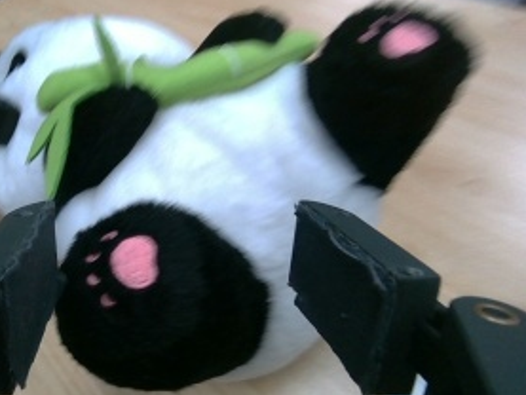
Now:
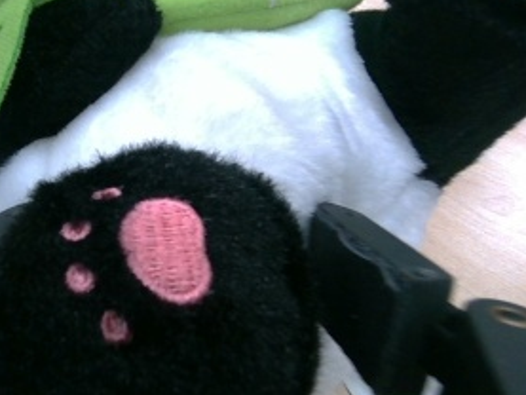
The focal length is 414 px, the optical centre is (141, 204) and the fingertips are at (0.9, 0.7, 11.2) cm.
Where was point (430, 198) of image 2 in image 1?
[373, 198]
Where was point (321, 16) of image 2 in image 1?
[282, 68]
